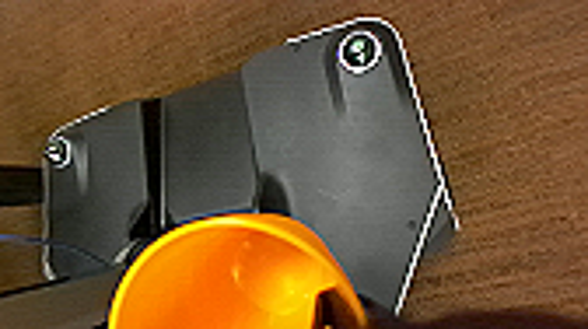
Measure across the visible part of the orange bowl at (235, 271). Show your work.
True size: about 8.3 cm
Opposite edges: (127, 271), (341, 271)
Size in pixels = 341 - 127 = 214 px
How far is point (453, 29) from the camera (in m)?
0.51
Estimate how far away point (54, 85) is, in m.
0.89
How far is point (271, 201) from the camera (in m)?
0.43
